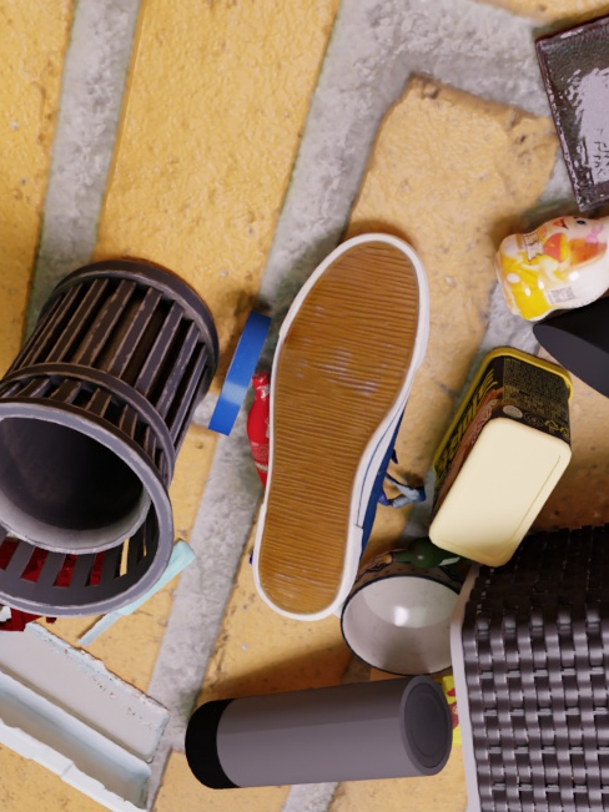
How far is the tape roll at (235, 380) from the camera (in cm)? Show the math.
Edge pixels: (262, 313), (219, 433)
Physical size across the line of sight ~ 9.5 cm
Size in pixels = sqrt((262 - 219)**2 + (433 - 313)**2) = 127 px
Focal length ~ 1150 px
Distance = focal length * physical size / size in pixels = 1150 * 9.5 / 127 = 86.0 cm
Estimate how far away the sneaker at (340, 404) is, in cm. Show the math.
Edge pixels: (386, 233), (271, 609)
Physical size across the line of sight ~ 30.0 cm
Size in pixels = sqrt((386 - 271)**2 + (609 - 233)**2) = 393 px
Distance = focal length * physical size / size in pixels = 1150 * 30.0 / 393 = 87.8 cm
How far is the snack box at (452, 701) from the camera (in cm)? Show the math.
Edge pixels: (370, 668), (462, 743)
Physical size across the line of sight ~ 10.8 cm
Size in pixels = sqrt((462 - 370)**2 + (743 - 668)**2) = 119 px
Distance = focal length * physical size / size in pixels = 1150 * 10.8 / 119 = 104.4 cm
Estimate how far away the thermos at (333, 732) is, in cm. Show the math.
Edge pixels: (184, 744), (451, 724)
Physical size across the line of sight ~ 23.8 cm
Size in pixels = sqrt((451 - 184)**2 + (744 - 724)**2) = 268 px
Distance = focal length * physical size / size in pixels = 1150 * 23.8 / 268 = 102.1 cm
